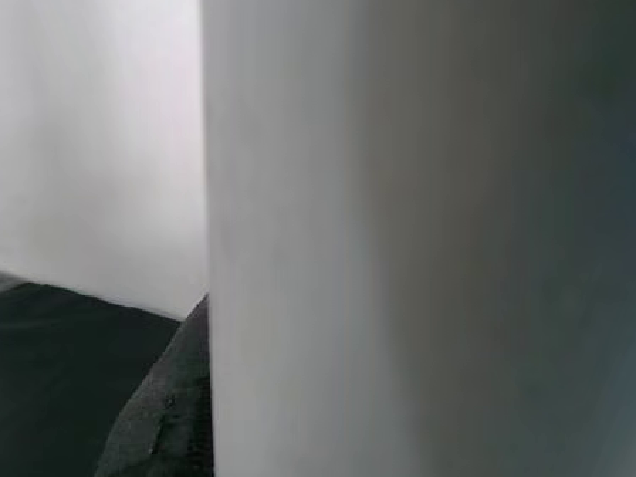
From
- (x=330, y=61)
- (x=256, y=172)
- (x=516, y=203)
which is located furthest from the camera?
(x=330, y=61)

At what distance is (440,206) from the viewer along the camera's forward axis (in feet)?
0.191

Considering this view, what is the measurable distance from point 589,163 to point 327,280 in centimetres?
2.8

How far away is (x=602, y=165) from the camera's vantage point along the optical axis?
0.057 metres

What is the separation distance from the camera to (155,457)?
0.062 m

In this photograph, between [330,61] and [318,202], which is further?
[330,61]

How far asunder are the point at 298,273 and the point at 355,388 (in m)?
0.013

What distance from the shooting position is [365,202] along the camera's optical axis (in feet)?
0.200

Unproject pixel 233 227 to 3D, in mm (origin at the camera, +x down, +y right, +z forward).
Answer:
(-1, -11, 73)

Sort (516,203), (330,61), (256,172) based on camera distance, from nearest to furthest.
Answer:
(516,203) → (256,172) → (330,61)

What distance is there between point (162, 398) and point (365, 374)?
0.095 feet

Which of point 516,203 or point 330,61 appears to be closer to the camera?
point 516,203

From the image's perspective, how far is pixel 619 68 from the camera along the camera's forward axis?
56 mm

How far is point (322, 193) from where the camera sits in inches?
2.53

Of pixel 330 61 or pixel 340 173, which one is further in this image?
pixel 330 61

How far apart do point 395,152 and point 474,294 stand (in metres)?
0.016

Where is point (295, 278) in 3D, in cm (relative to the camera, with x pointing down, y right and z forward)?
(0.4, -0.2, 6.2)

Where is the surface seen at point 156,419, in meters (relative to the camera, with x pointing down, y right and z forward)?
(0.021, -0.019, 0.069)

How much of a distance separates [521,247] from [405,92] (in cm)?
2.0

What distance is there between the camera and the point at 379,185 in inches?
2.41

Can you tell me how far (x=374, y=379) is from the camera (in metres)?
0.058

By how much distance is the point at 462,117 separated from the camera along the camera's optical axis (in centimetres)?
5.9

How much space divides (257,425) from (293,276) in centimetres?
1.6
